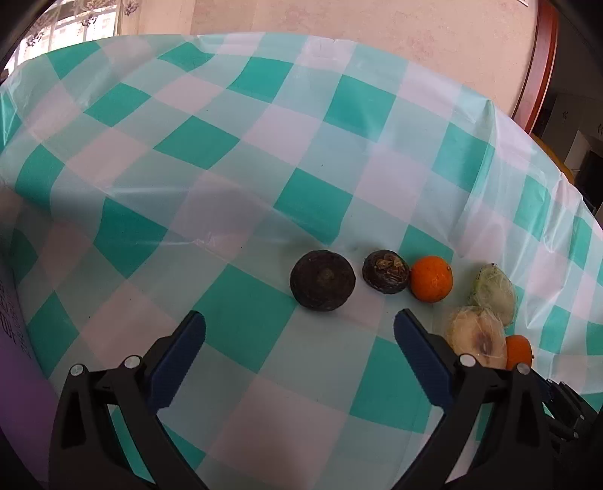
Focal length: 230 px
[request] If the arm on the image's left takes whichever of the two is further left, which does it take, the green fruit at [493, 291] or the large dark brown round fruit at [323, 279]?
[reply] the large dark brown round fruit
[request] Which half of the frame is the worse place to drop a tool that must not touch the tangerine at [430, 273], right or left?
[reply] right
